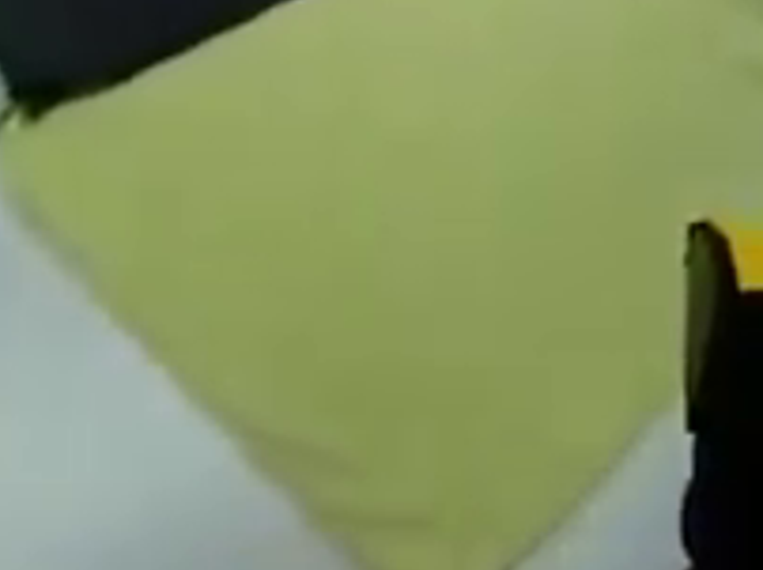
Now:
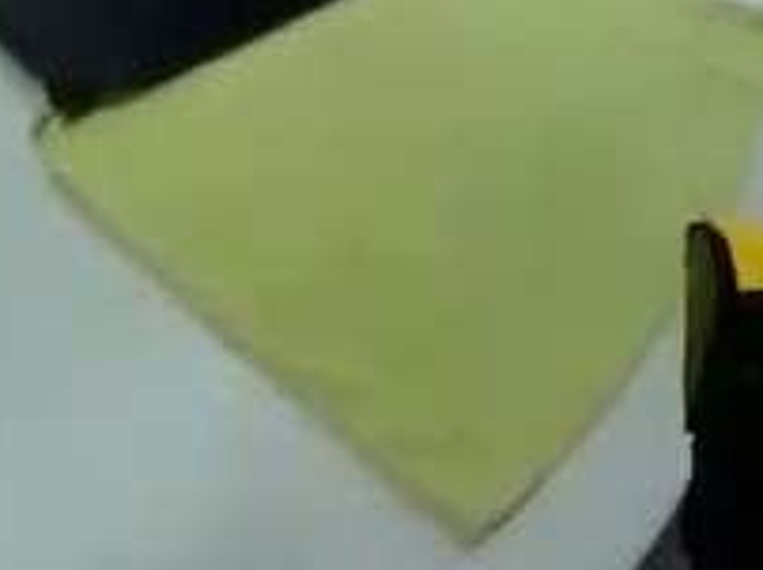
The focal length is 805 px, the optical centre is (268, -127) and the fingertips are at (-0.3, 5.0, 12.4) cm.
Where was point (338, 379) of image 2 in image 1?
[295, 434]
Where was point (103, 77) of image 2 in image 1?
[72, 65]
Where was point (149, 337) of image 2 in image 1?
[100, 366]
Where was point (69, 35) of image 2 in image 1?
[38, 17]
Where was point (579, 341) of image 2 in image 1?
[575, 394]
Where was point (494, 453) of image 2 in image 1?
[464, 537]
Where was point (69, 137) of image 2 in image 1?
[29, 135]
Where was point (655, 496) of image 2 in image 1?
out of view
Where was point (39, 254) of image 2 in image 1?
out of view
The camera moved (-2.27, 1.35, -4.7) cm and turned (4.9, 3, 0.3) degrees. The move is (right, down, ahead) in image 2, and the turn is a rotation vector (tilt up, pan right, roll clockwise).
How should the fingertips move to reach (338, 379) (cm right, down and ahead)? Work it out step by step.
In image 1: (295, 434)
Lens distortion: too large to triangulate
Depth ≈ 23.0 cm
Right of the camera ≈ 2.3 cm
Down from the camera ≈ 17.0 cm
Offset = (right, down, depth) - fingertips = (2.3, 17.0, 23.0) - (-0.3, 5.0, 12.4) = (2.6, 12.0, 10.6) cm
Between the fingers? no
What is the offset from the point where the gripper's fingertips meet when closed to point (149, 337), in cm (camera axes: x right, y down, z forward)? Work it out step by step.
In image 1: (100, 366)
Lens distortion: too large to triangulate
Depth ≈ 24.1 cm
Right of the camera ≈ -4.1 cm
Down from the camera ≈ 16.0 cm
Offset = (right, down, depth) - fingertips = (-4.1, 16.0, 24.1) - (-0.3, 5.0, 12.4) = (-3.8, 11.0, 11.7) cm
Between the fingers? no
